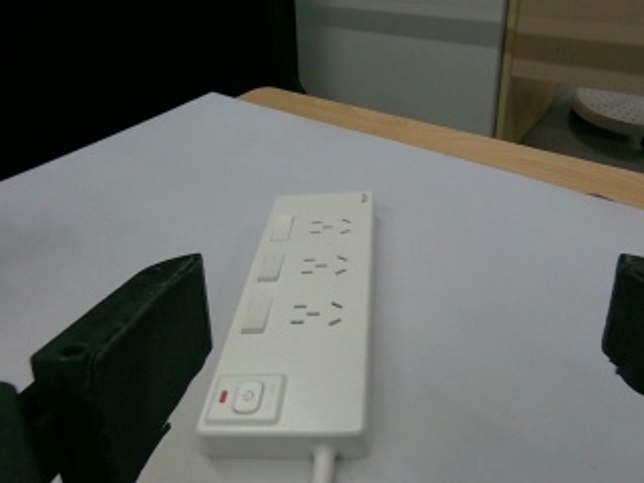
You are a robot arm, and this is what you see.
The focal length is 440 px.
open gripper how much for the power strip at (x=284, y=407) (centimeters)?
To fit around the power strip at (x=284, y=407), the fingers should spread 8 cm.
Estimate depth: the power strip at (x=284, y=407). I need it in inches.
The estimated depth of the power strip at (x=284, y=407) from the camera is 9 in.
